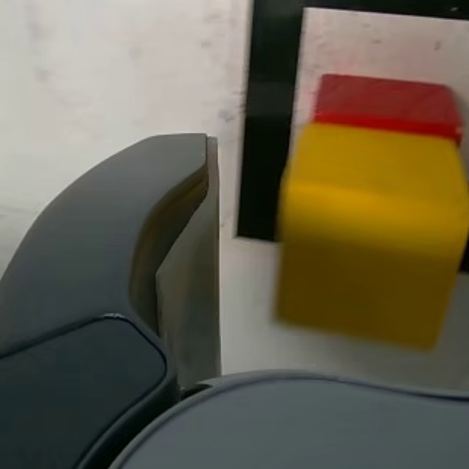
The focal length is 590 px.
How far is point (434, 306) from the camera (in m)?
0.137
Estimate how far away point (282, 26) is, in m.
0.191
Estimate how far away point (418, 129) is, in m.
0.160
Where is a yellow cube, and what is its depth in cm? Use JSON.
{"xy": [377, 203], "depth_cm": 13.0}
